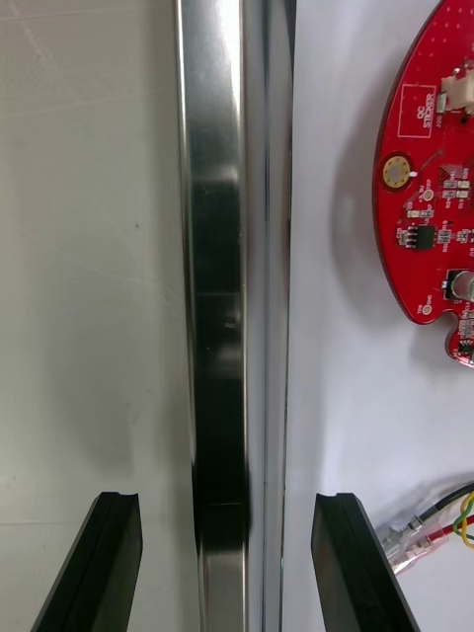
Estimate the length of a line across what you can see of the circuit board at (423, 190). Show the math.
True span ≈ 5.8 cm
Edges: (423, 28), (423, 324)
Span in pixels = 324 - 28 = 296 px
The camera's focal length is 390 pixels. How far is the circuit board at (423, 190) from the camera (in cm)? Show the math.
Depth = focal length * true span / span in pixels = 390 * 5.8 / 296 = 7.6 cm
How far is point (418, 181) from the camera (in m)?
0.079
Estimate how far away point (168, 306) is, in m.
0.101
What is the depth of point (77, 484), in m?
0.115
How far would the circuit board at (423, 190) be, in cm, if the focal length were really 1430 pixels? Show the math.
Depth = focal length * true span / span in pixels = 1430 * 5.8 / 296 = 28.0 cm
